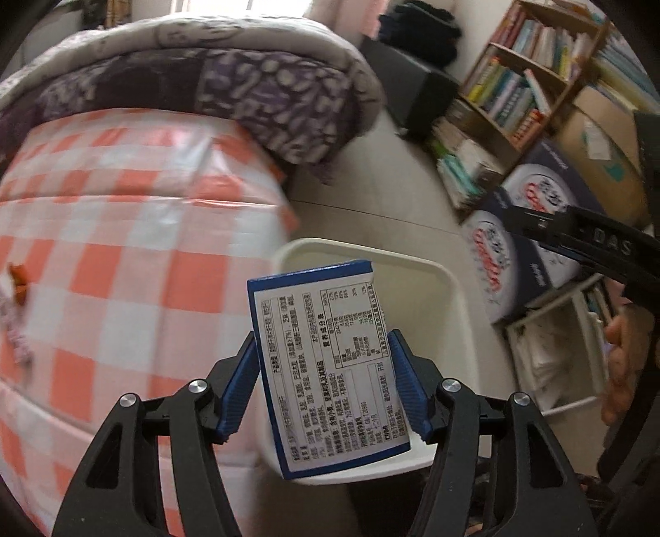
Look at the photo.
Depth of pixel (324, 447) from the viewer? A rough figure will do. 9 centimeters
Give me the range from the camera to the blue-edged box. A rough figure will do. 10 centimeters
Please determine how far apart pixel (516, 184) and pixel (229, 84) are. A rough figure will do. 78 centimeters
